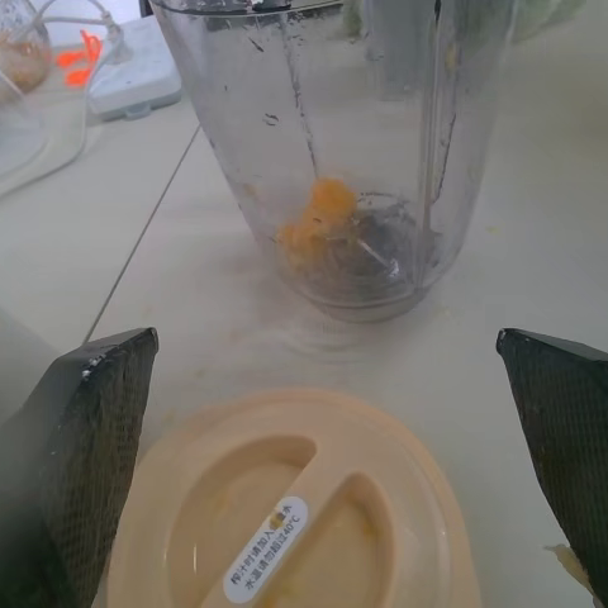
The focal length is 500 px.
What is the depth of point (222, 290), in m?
0.289
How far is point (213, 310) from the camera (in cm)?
28.0
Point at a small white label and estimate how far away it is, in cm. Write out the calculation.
Pixel: (267, 568)
Edges: (251, 539), (280, 560)
Apparent span = √((280 - 251)² + (560 - 539)²) = 36 px
True span ≈ 1.2 cm
Distance from the camera = focal length · true span / apparent span = 500 · 1.2 / 36 = 16.7 cm
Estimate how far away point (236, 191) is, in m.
0.201
